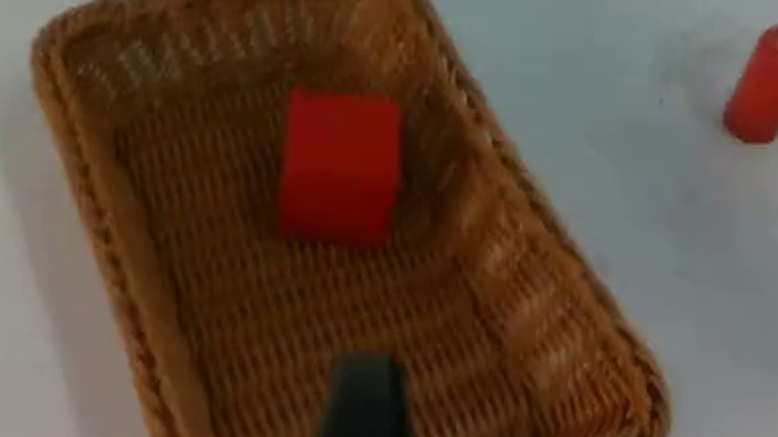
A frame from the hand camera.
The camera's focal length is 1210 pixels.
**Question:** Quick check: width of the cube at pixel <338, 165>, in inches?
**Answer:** 1.9 in

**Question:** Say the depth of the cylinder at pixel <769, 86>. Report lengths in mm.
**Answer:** 585 mm

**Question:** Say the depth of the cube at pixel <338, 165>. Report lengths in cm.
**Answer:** 51.3 cm

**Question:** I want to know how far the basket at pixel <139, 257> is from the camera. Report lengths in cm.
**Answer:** 51.6 cm

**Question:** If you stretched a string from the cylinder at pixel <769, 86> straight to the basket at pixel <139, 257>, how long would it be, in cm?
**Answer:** 30.8 cm

